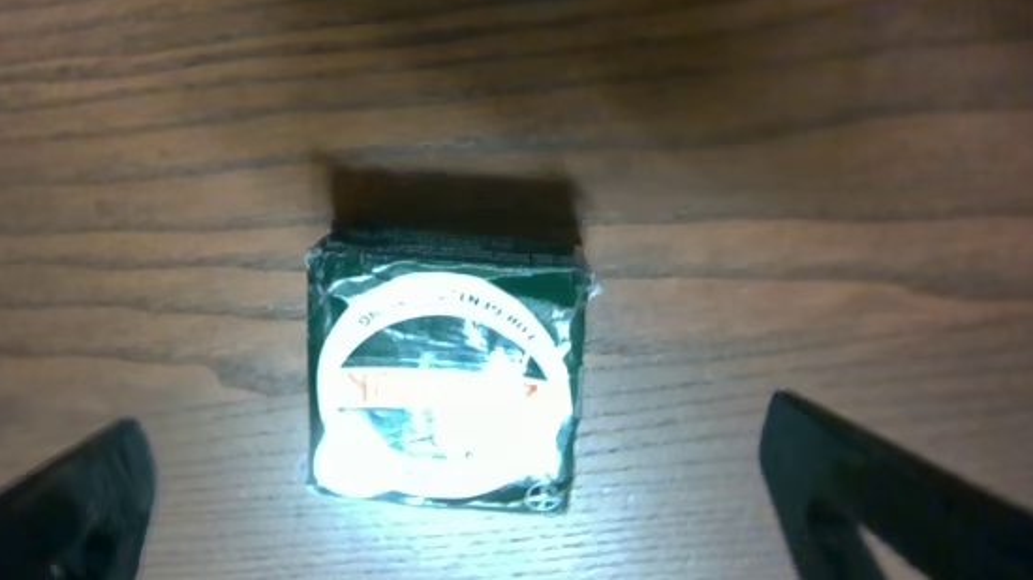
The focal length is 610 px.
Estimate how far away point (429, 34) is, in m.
0.145
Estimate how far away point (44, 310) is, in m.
0.167
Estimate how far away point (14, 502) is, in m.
0.070
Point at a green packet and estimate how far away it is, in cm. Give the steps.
Pixel: (444, 310)
Edges: (311, 360), (578, 379)
Apparent span = √((578 - 311)² + (379 - 360)²) = 268 px
Real span ≈ 5.9 cm
Depth = focal length · real span / apparent span = 610 · 5.9 / 268 = 13.4 cm
